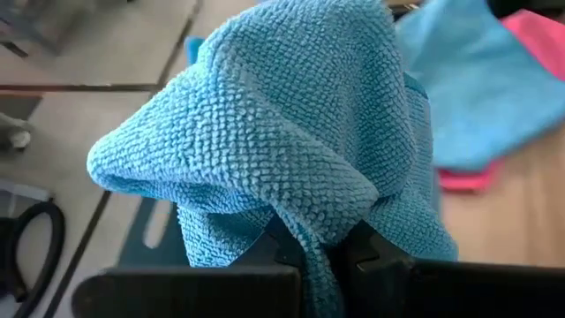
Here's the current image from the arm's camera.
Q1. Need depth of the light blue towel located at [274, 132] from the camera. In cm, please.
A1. 7.9 cm

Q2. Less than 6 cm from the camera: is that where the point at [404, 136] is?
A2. no

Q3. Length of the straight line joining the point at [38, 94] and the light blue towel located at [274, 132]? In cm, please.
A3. 328.8 cm

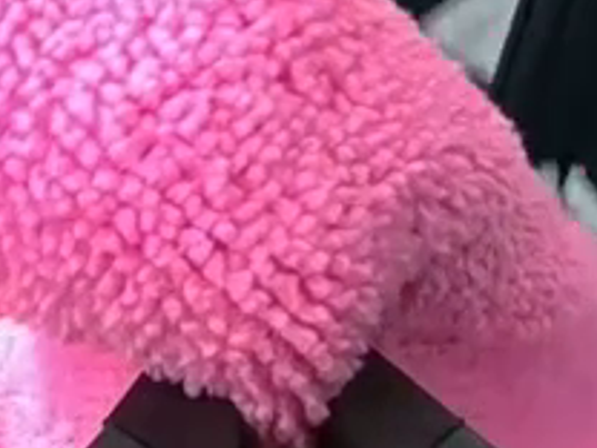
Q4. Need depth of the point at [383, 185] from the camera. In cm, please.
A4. 8.9 cm

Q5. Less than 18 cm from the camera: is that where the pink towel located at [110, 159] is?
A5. yes

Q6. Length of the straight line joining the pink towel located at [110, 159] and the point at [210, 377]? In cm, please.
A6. 2.1 cm

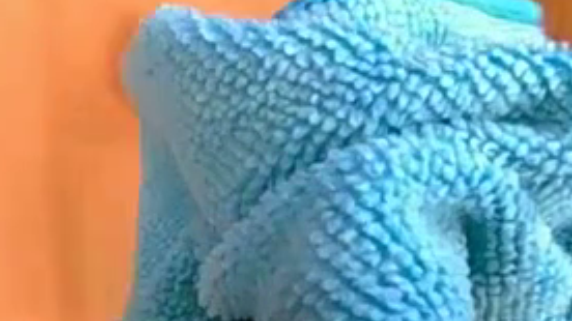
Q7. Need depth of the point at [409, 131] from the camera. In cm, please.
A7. 8.4 cm

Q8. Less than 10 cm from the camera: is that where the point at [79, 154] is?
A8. no

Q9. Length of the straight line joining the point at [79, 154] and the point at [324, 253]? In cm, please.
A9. 17.8 cm

